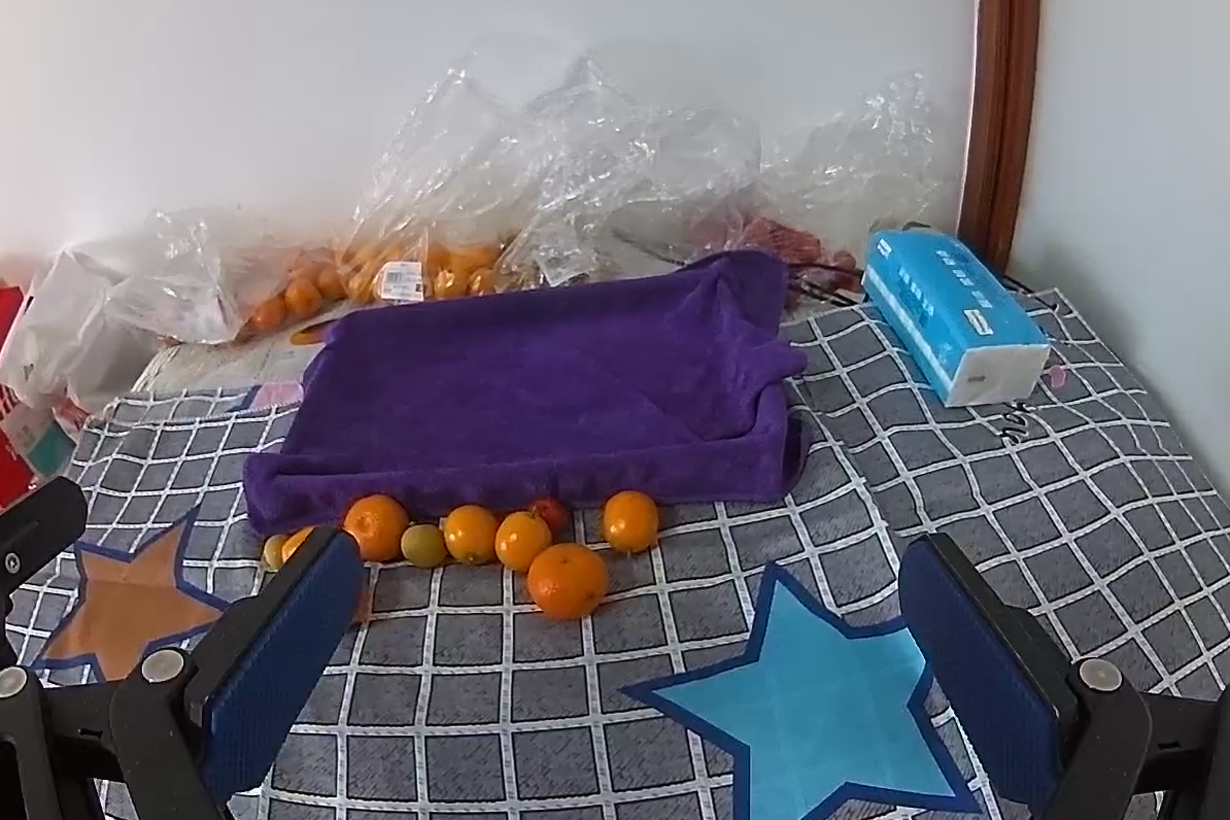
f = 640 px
(1) Which side of the blue tissue pack is the largest orange at pixel (569, 574) on, right or left?
Solution: left
(2) Which of the blue tissue pack or the largest orange at pixel (569, 574) would throw a shadow covering more area if both stood equally far from a single light?
Solution: the blue tissue pack
(3) If you wanted to hide one of these under the other, which would go underneath, the largest orange at pixel (569, 574) or the blue tissue pack?
Solution: the largest orange
(4) To help a person at the camera spot the blue tissue pack, should I tell them it's left or right of the largest orange at pixel (569, 574)?
Solution: right
(5) With view-space z negative in front of the camera, would the blue star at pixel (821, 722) or the blue tissue pack have a z of smaller magnitude? Answer the blue star or the blue tissue pack.
Solution: the blue star
(6) Using a heat-style depth colormap where near is light and far is dark, would the blue star or the blue tissue pack be the darker patch? Answer the blue star or the blue tissue pack.
Solution: the blue tissue pack
